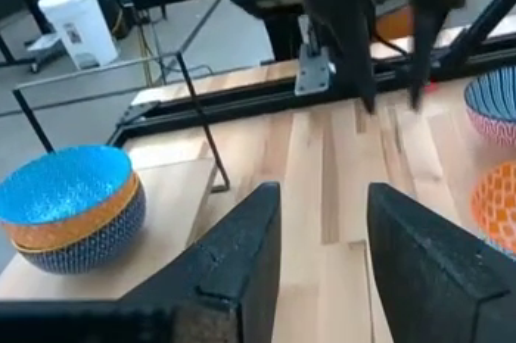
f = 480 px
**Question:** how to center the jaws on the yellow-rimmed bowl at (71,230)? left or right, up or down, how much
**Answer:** left by 7.1 inches and down by 6.3 inches

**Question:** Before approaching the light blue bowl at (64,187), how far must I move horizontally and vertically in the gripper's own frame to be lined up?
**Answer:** left by 8.3 inches and down by 6.1 inches

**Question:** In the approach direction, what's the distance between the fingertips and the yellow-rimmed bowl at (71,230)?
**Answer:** 9.2 inches

